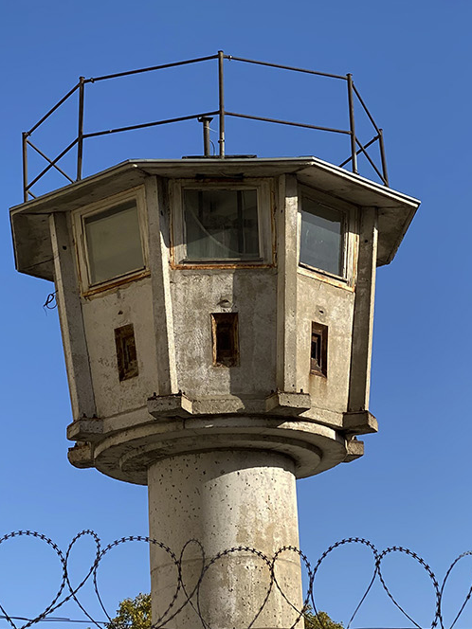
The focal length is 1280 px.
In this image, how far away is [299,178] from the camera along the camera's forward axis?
37.0 ft

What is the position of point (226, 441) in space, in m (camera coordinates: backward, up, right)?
(-10.97, -1.08, -0.09)

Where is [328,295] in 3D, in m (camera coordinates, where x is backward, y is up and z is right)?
(-11.51, 0.17, 0.83)

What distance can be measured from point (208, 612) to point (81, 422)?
2.02 meters

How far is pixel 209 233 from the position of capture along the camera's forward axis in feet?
36.6

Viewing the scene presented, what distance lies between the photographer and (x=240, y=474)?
1097cm

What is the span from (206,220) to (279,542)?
2823mm

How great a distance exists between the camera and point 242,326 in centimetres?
1100

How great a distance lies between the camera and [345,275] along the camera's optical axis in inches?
462

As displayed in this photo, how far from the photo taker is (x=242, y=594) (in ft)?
34.5

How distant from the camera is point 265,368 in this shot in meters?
10.9

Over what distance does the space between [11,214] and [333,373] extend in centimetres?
333

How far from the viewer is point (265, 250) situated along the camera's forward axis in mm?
11153

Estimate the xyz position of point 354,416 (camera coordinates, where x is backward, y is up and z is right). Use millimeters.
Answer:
(-11520, -906, 1050)

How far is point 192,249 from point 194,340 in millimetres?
813

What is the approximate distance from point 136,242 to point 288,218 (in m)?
1.36

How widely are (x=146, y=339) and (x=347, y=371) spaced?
1.91 meters

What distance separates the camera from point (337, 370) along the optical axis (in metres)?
11.5

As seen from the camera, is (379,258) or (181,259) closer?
(181,259)

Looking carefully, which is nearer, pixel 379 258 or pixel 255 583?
pixel 255 583
